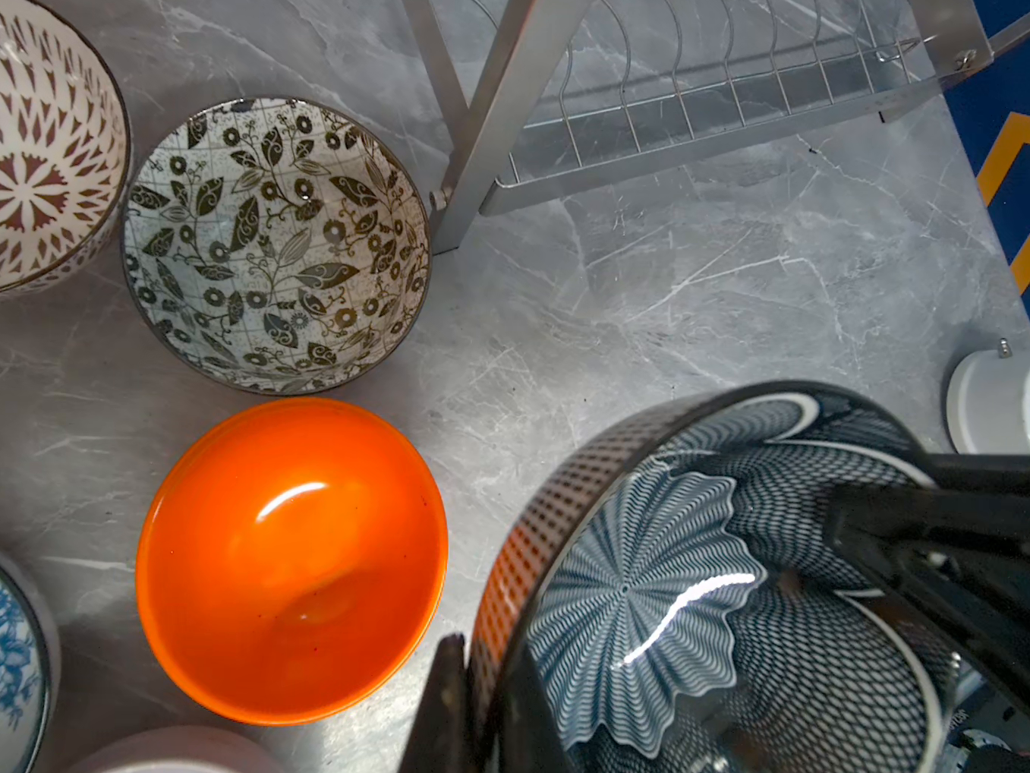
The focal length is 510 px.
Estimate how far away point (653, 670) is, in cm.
13.2
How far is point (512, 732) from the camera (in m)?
0.07
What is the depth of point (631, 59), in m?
0.34
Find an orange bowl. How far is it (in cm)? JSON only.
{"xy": [293, 545], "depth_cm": 22.9}
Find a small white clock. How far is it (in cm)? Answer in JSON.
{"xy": [1027, 403], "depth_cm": 33.2}
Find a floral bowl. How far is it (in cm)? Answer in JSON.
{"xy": [272, 219], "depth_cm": 24.7}
